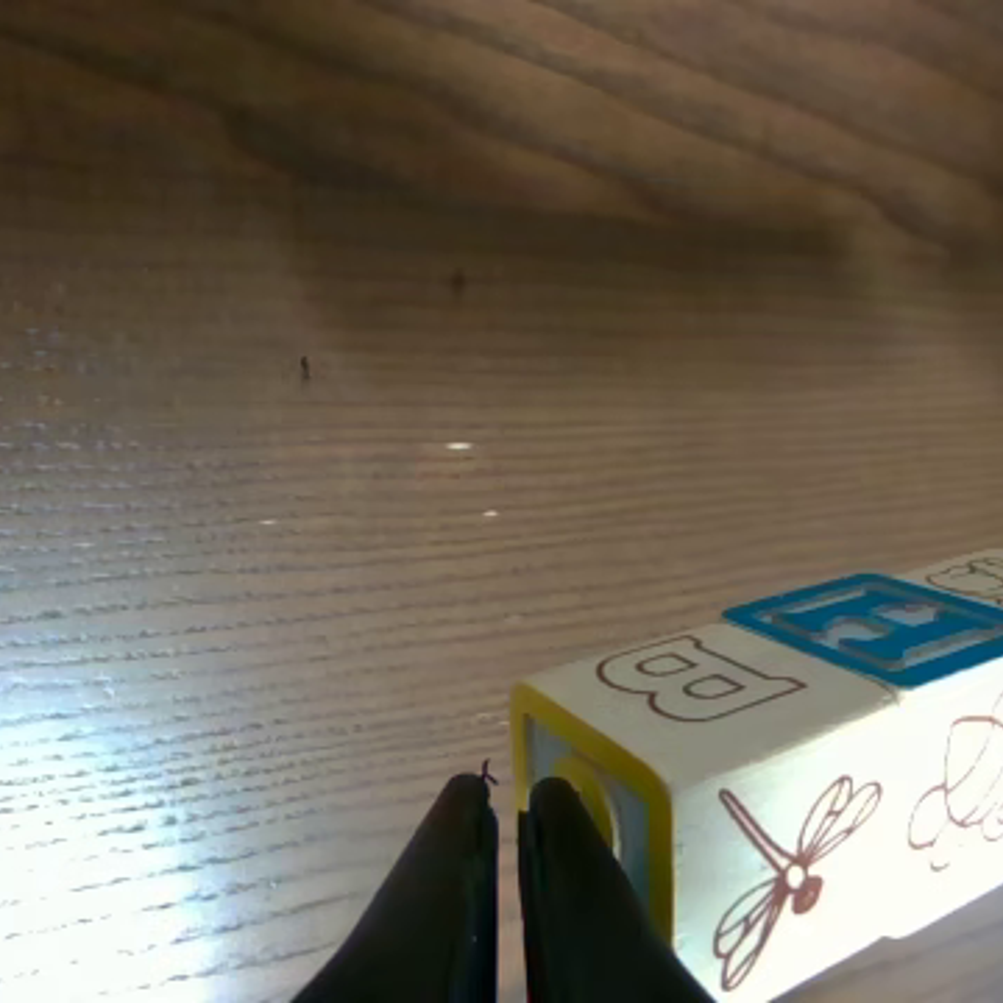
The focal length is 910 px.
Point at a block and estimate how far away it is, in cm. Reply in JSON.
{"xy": [803, 750], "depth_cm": 8.9}
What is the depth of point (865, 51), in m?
0.242
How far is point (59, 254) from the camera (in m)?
0.157
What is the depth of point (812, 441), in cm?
25.7
